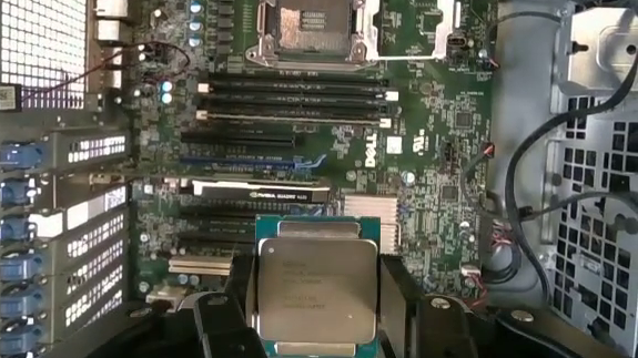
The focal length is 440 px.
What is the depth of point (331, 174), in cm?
35.1
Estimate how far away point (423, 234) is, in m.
0.351
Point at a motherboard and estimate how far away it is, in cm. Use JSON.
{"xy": [309, 77], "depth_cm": 34.3}
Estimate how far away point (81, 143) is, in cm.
27.5
